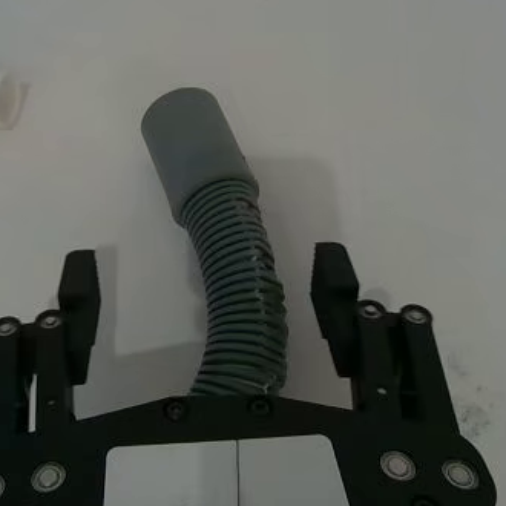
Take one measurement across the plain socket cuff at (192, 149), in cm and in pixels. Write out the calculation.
True size ≈ 2.4 cm
Edge pixels: (156, 165), (232, 132)
Apparent size = √((232 - 156)² + (165 - 132)²) = 83 px
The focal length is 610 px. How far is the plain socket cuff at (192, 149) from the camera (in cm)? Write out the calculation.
Distance = focal length · true size / apparent size = 610 · 2.4 / 83 = 17.6 cm
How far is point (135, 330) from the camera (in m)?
0.170
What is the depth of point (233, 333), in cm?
15.5
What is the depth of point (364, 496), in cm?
10.1
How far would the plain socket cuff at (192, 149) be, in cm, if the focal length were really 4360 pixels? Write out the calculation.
Distance = focal length · true size / apparent size = 4360 · 2.4 / 83 = 126.1 cm
